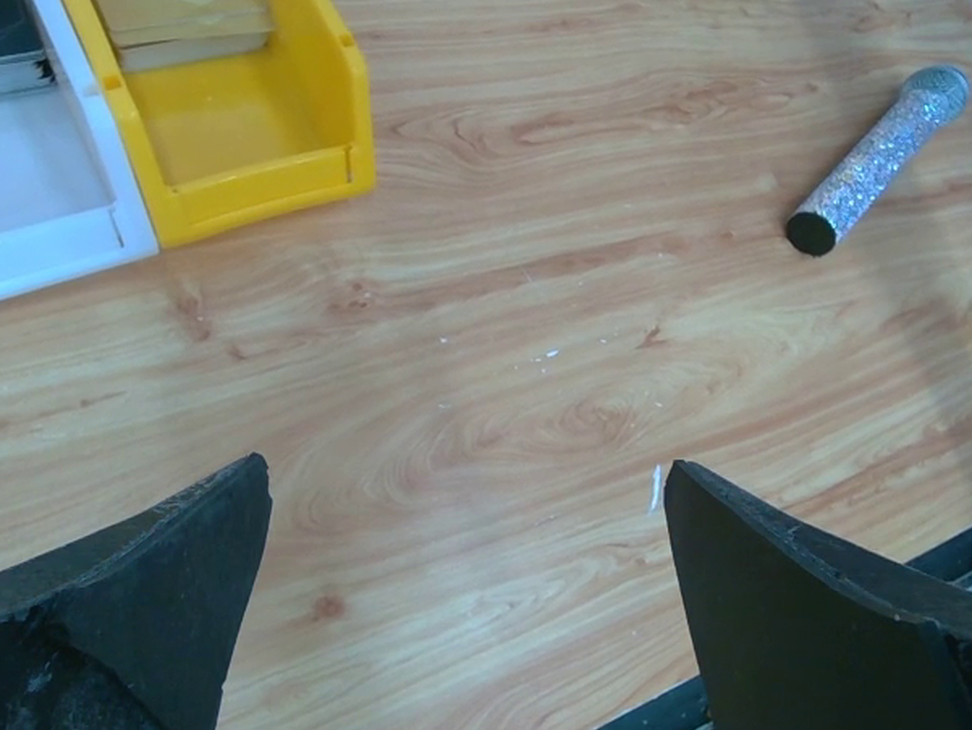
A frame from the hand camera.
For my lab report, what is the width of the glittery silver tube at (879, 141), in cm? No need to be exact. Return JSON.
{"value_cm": 4}
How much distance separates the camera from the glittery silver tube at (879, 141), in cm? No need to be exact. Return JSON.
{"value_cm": 53}
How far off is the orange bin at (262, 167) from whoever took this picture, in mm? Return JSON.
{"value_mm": 352}
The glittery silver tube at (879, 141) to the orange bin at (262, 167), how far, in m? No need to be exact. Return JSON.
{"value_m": 0.46}
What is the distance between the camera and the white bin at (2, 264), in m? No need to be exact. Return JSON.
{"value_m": 0.31}
